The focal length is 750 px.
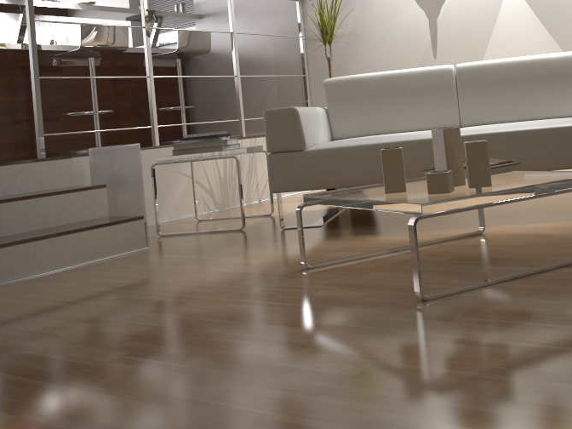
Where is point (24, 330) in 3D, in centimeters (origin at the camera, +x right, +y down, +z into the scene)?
(-71, 31, 218)

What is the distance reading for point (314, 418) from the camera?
4.28ft

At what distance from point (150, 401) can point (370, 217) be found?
237 centimetres

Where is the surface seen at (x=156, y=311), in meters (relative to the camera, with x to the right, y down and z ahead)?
(-0.36, 0.27, 2.22)

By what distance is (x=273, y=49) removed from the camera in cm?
580

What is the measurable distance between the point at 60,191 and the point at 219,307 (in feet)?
5.06

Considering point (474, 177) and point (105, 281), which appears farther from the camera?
point (105, 281)

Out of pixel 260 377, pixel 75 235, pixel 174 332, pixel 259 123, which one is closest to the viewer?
pixel 260 377

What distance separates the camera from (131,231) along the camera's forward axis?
11.2ft

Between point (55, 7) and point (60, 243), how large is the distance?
2.66 m

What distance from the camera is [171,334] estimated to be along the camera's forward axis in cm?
195

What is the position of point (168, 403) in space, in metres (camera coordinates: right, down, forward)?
(-0.21, 0.34, 1.46)

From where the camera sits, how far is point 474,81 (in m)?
3.80

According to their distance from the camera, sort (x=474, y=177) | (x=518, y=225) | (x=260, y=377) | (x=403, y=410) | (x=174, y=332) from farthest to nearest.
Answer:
(x=518, y=225), (x=474, y=177), (x=174, y=332), (x=260, y=377), (x=403, y=410)

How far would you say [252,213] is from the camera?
14.8ft

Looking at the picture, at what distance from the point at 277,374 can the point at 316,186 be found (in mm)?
1948

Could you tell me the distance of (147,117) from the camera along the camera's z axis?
6.06m

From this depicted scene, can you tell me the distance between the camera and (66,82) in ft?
18.0

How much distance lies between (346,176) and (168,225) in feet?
4.36

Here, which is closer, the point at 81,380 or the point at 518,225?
the point at 81,380

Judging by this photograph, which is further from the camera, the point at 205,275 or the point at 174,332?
the point at 205,275

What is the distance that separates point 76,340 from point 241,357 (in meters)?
0.54

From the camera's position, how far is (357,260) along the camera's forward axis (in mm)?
2638
